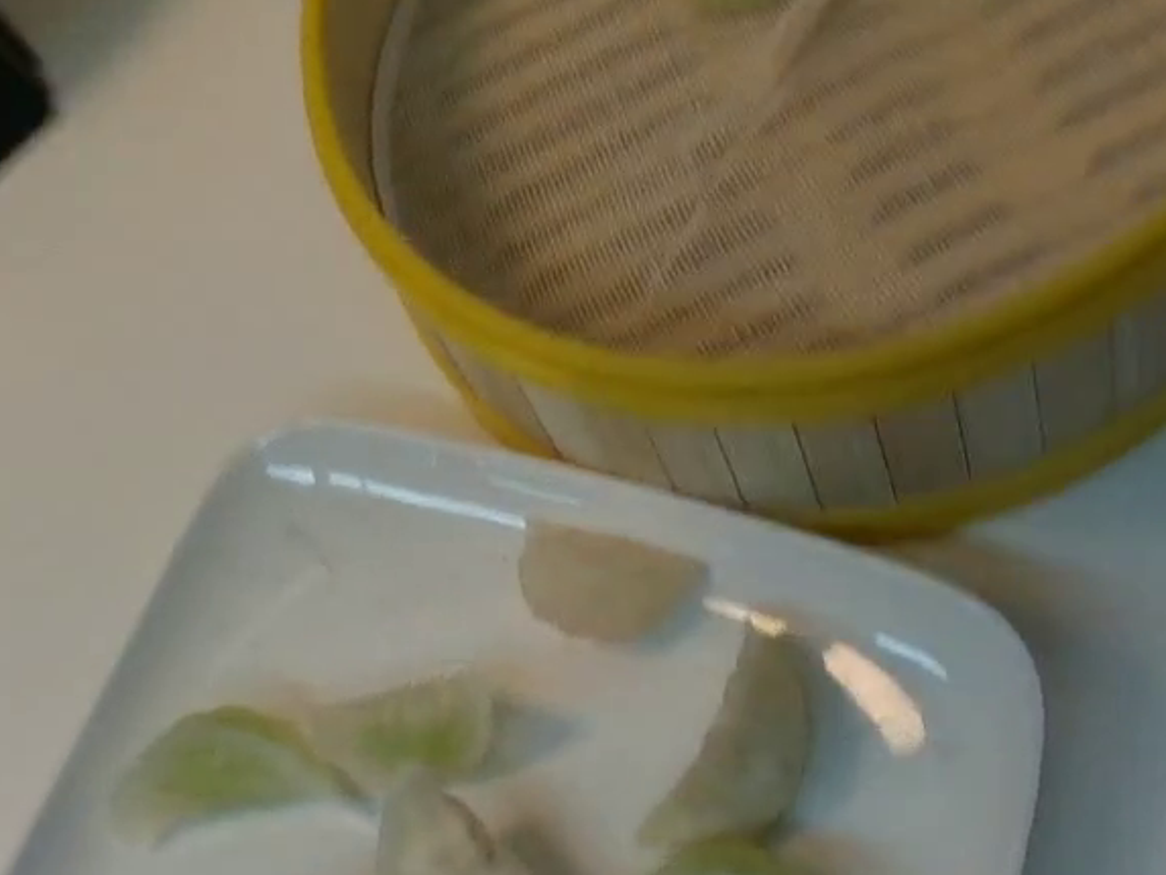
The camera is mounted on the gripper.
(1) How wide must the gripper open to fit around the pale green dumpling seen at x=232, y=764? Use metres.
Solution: roughly 0.027 metres
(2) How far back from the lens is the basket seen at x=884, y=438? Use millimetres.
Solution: roughly 404 millimetres
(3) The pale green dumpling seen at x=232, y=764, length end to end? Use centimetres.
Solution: roughly 5.0 centimetres
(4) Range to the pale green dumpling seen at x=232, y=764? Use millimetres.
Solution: roughly 461 millimetres
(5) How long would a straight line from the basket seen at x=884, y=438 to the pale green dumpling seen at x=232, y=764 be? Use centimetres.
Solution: roughly 18.0 centimetres
